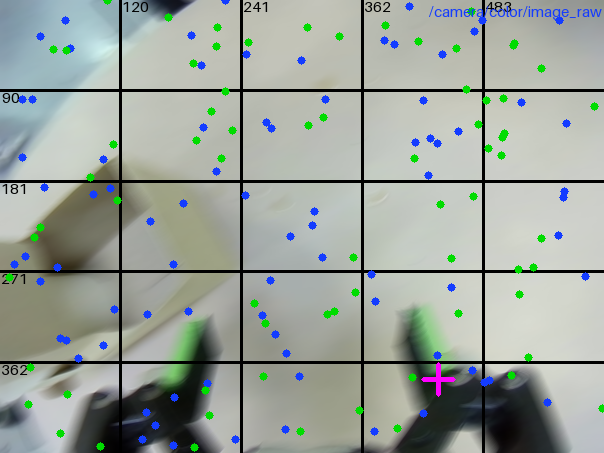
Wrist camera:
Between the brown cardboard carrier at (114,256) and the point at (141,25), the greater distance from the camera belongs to the point at (141,25).
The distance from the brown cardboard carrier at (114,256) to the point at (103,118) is 13.3 centimeters.
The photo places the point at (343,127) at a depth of 24.7 centimeters.
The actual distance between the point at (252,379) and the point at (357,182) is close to 16.8 centimeters.
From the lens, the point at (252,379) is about 24.4 centimeters away.
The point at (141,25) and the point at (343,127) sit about 154.7 centimeters from each other.
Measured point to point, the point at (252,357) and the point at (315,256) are 9.1 centimeters apart.
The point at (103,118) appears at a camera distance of 27.7 centimeters.
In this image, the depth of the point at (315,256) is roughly 24.4 centimeters.
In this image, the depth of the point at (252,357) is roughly 24.6 centimeters.
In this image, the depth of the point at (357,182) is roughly 24.3 centimeters.
